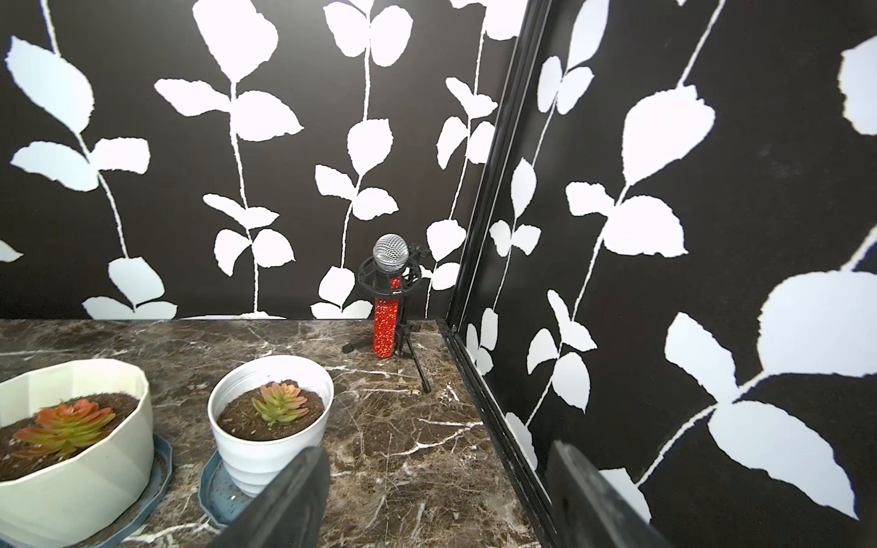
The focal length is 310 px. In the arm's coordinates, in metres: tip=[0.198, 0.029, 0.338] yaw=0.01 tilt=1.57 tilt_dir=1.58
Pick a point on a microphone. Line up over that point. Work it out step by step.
Microphone: at (389, 293)
Spot straight below the gripper: below the image
Gap right in the image: about -0.045 m
Gap up in the image: about 0.336 m
Image right, in the arm's axes = (cos(yaw), sin(yaw)) = (cos(0.01), sin(0.01)) = (1.000, 0.010)
Image up, in the arm's axes = (-sin(yaw), cos(yaw)) = (-0.010, 1.000)
Move = gap right * image right + gap up * image up = -0.045 * (1.000, 0.010) + 0.336 * (-0.010, 1.000) = (-0.048, 0.336) m
Goal = tip + move = (0.198, 0.029) + (-0.048, 0.336) = (0.150, 0.365) m
Distance to move = sqrt((-0.048)^2 + 0.336^2) = 0.339 m
Lined up before moving (within 0.02 m)? 0.339 >= 0.02, so no
